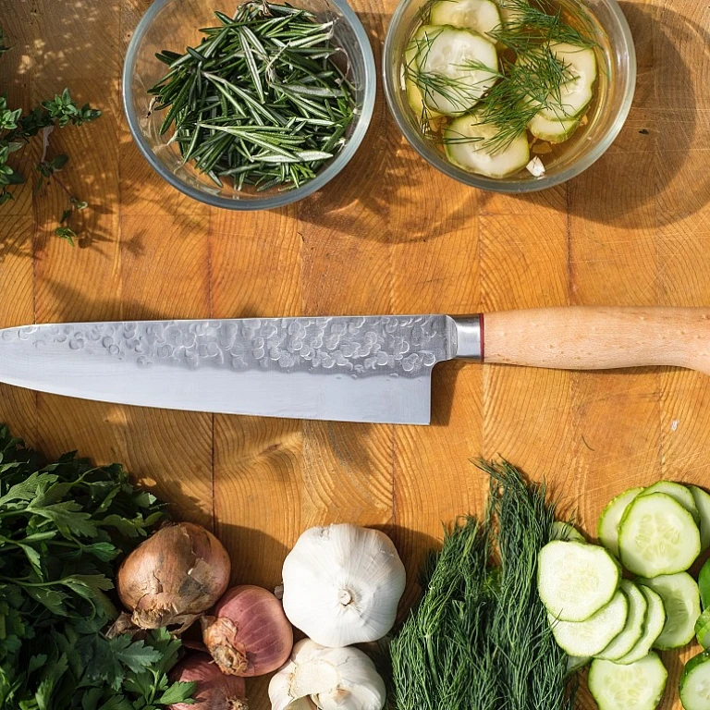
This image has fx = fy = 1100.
What is the longest measurement of the knife bolster in cm?
2.0 centimetres
Please work out how wide the pickled cucumber slice at x=453, y=67 is. In cm, please.
4.0 centimetres
Range to the knife bolster in cm?
50.5 centimetres
How far from the camera would you say the pickled cucumber slice at x=453, y=67 is in cm?
48.6 centimetres
